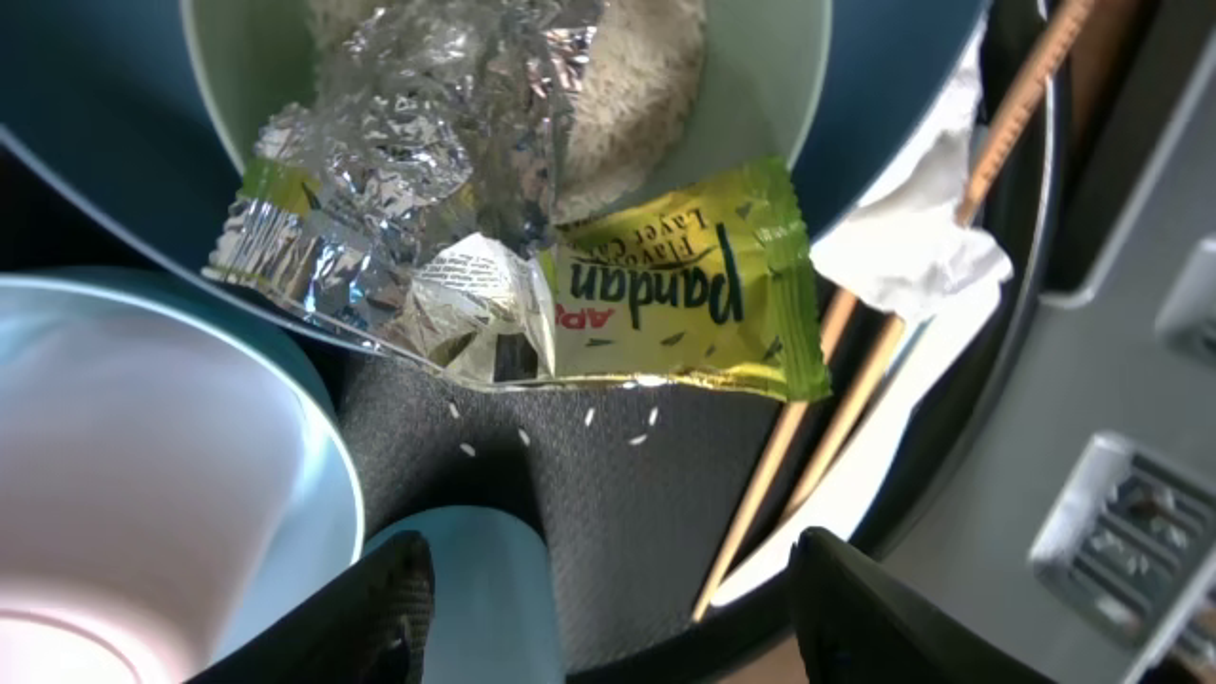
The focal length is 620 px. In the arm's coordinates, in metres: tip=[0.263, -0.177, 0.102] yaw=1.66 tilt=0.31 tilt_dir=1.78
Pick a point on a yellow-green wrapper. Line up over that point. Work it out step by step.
Yellow-green wrapper: at (677, 285)
Where the gripper would land: (502, 315)
Offset right in the picture ~ 0.030 m
Offset up in the picture ~ 0.027 m
Picture right, in the arm's axes = (cos(yaw), sin(yaw)) = (cos(1.66), sin(1.66)) = (-0.089, 0.996)
Picture up, in the arm's axes = (-sin(yaw), cos(yaw)) = (-0.996, -0.089)
Move = offset right * picture right + offset up * picture up = 0.030 * (-0.089, 0.996) + 0.027 * (-0.996, -0.089) = (-0.030, 0.027) m
New position = tip + move = (0.263, -0.177) + (-0.030, 0.027) = (0.233, -0.150) m
Distance to move = sqrt((-0.030)**2 + 0.027**2) = 0.040 m
Lined up already (within 0.02 m)? 0.040 >= 0.02, so no
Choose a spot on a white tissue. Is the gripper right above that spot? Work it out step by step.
White tissue: at (912, 240)
Where the gripper would land: (502, 315)
Offset right in the picture ~ 0.116 m
Offset up in the picture ~ 0.025 m
Picture right, in the arm's axes = (cos(yaw), sin(yaw)) = (cos(1.66), sin(1.66)) = (-0.089, 0.996)
Picture up, in the arm's axes = (-sin(yaw), cos(yaw)) = (-0.996, -0.089)
Move = offset right * picture right + offset up * picture up = 0.116 * (-0.089, 0.996) + 0.025 * (-0.996, -0.089) = (-0.035, 0.113) m
New position = tip + move = (0.263, -0.177) + (-0.035, 0.113) = (0.228, -0.064) m
Distance to move = sqrt((-0.035)**2 + 0.113**2) = 0.118 m
Lined up (within 0.02 m)? 0.118 >= 0.02, so no
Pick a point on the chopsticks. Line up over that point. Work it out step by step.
Chopsticks: at (876, 373)
Where the gripper would land: (502, 315)
Offset right in the picture ~ 0.133 m
Offset up in the picture ~ -0.031 m
Picture right, in the arm's axes = (cos(yaw), sin(yaw)) = (cos(1.66), sin(1.66)) = (-0.089, 0.996)
Picture up, in the arm's axes = (-sin(yaw), cos(yaw)) = (-0.996, -0.089)
Move = offset right * picture right + offset up * picture up = 0.133 * (-0.089, 0.996) + (-0.031) * (-0.996, -0.089) = (0.019, 0.135) m
New position = tip + move = (0.263, -0.177) + (0.019, 0.135) = (0.282, -0.042) m
Distance to move = sqrt(0.019**2 + 0.135**2) = 0.136 m
Lined up already (within 0.02 m)? 0.136 >= 0.02, so no
